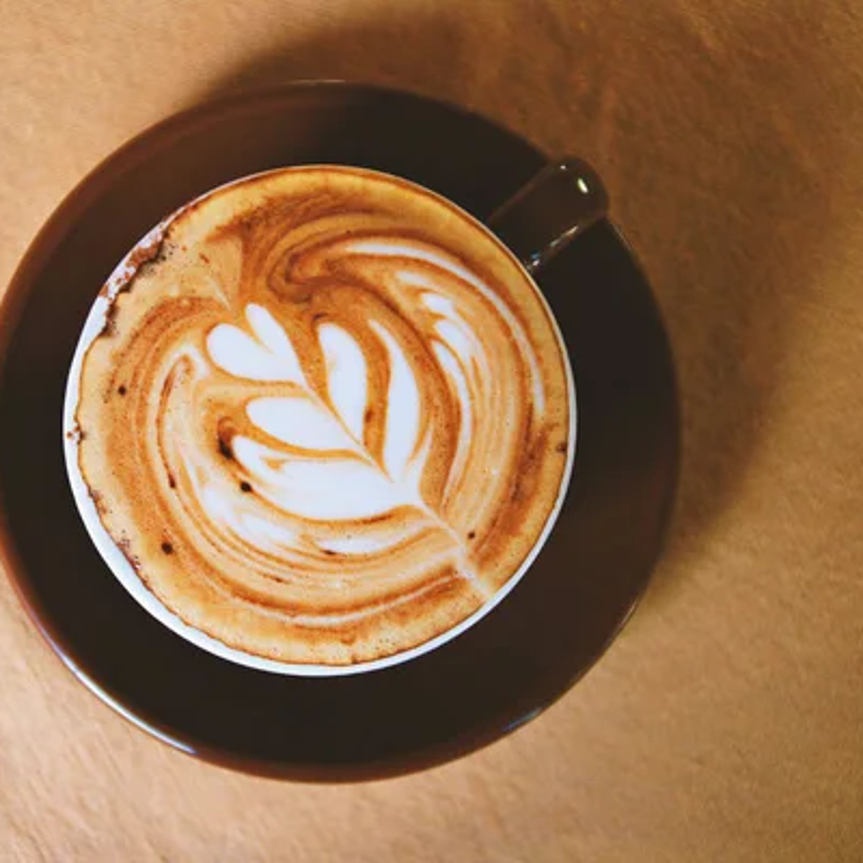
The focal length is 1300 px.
Quick one: depth of the spot at pixel [546, 206]? Round it.
Answer: 10 inches
Could you estimate how far the coffee cup near [326, 415] is from the camera? Round it.
Answer: 10 inches
Distance of the cup handle near [551, 212] relative to the spot at pixel [305, 611]? Round it.
Answer: 4 inches
Estimate the camera's range to the cup handle. Round it.
Answer: 10 inches
In this picture, how far from the camera is the dark brown saucer? Round it.
Answer: 11 inches
Is distance camera to the cup rim smaller than 7 inches?
Answer: no
I'm wondering how far the cup rim near [126, 564] is from the coffee cup near [326, 415]. Round it.
Answer: 2 inches
